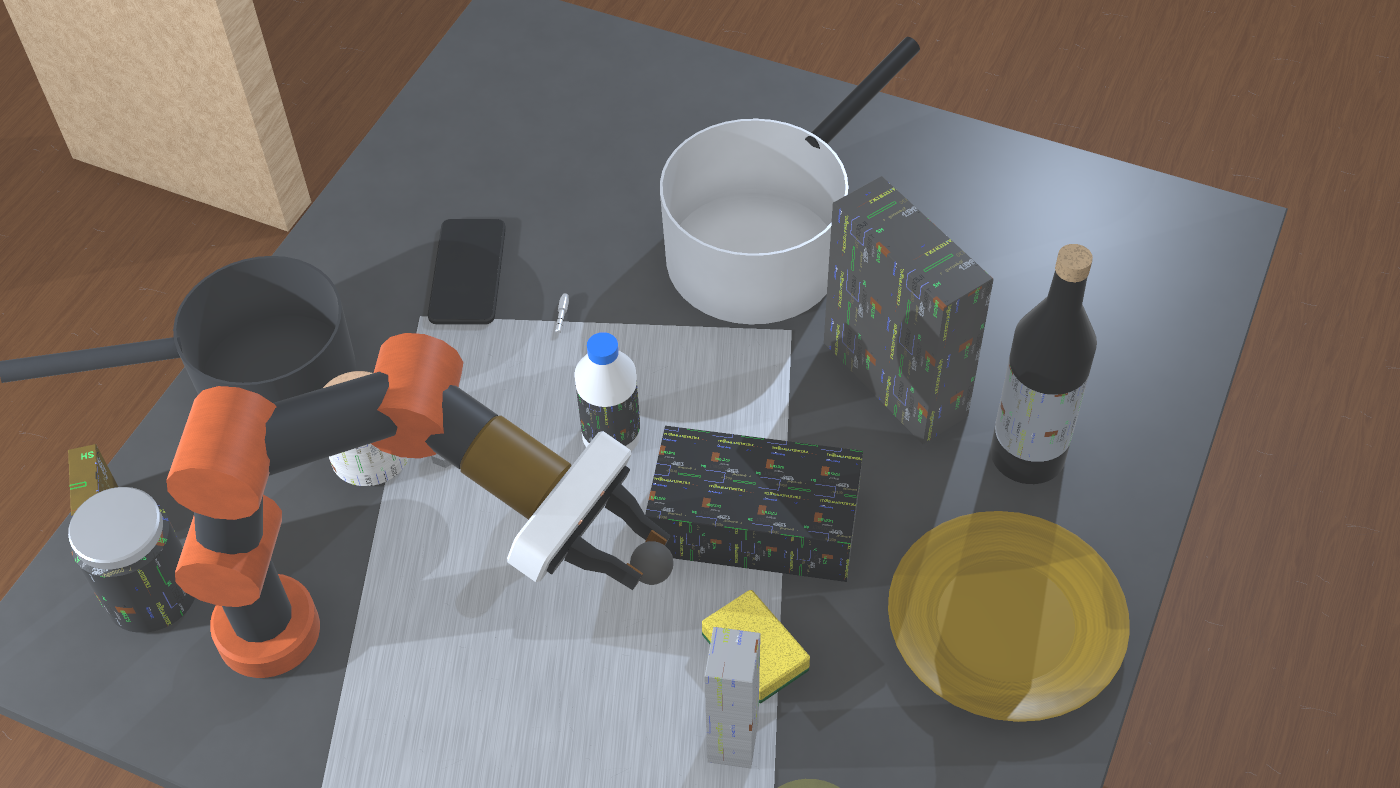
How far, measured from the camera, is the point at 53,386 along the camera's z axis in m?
2.573

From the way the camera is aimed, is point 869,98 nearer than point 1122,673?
No

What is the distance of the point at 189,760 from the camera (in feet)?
5.031

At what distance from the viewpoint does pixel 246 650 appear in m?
1.560

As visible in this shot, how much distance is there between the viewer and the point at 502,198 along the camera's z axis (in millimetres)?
1945

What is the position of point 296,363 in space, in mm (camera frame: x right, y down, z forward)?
(-430, -32, 1801)

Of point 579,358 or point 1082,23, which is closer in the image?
point 579,358

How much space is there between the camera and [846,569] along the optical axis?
1.612 metres

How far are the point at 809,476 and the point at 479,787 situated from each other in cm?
42.1

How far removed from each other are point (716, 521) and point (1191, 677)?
0.949 meters

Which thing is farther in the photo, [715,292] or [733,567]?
[715,292]

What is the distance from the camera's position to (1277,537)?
237.4 centimetres

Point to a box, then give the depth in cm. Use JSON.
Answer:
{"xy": [732, 696], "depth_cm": 140.9}

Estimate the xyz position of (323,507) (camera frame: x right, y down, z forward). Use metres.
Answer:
(-0.377, 0.114, 1.695)

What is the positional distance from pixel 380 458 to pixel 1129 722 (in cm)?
109.1

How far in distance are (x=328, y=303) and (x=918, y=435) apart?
635 millimetres

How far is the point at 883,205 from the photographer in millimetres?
1631

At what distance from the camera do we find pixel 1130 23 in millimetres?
3021
